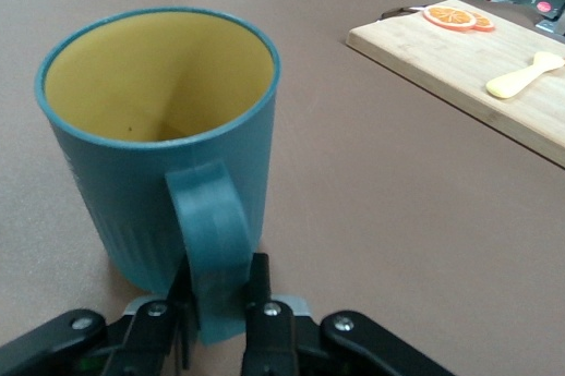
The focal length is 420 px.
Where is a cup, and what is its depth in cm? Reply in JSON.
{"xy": [160, 143], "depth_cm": 11.2}
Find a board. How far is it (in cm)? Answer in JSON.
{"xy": [488, 76], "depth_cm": 38.6}
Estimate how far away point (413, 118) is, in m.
0.34
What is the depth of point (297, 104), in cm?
32.9
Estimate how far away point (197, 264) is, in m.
0.11
